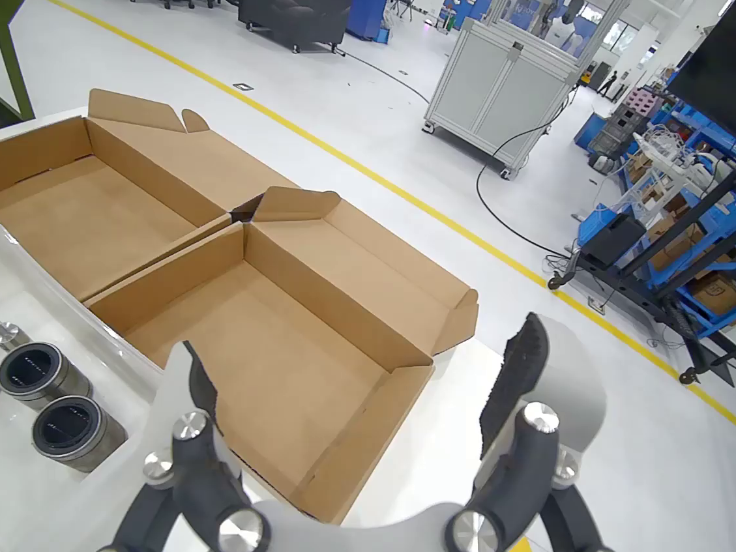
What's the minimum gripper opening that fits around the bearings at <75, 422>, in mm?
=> 65
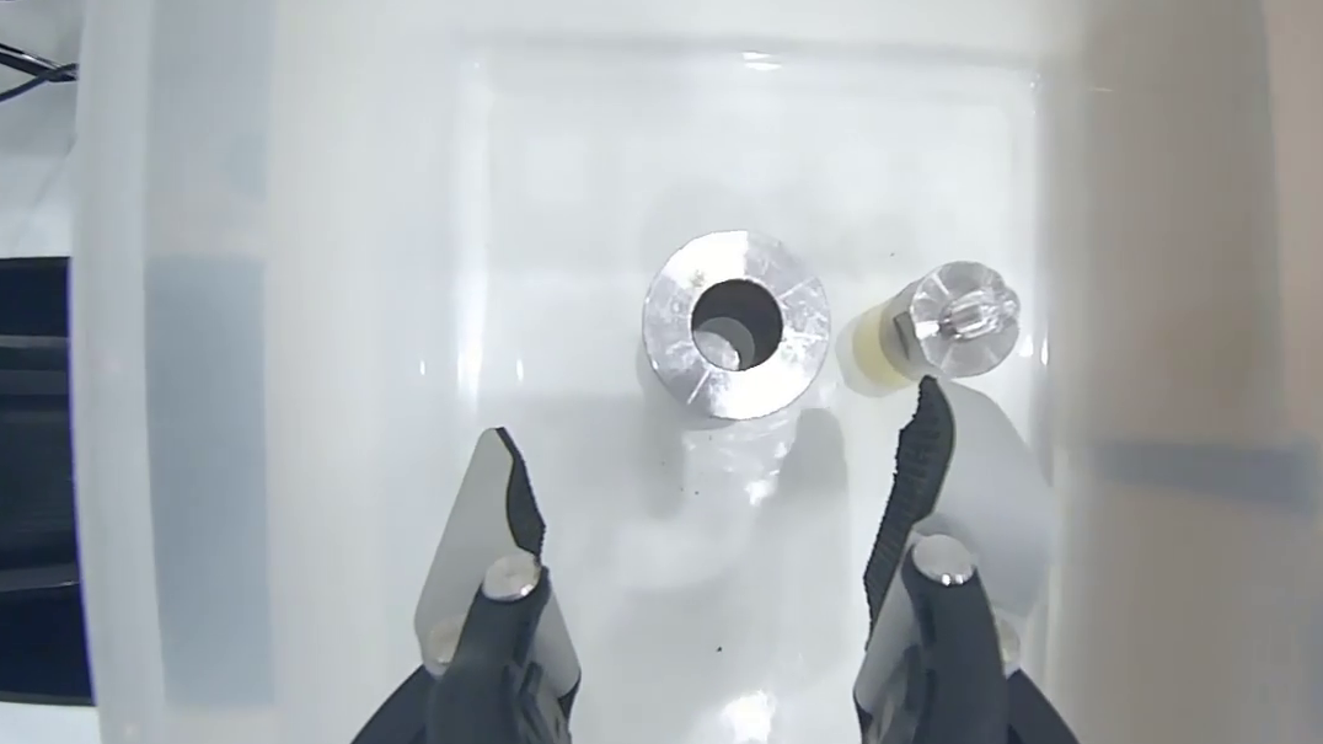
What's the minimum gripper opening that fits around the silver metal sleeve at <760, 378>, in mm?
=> 38
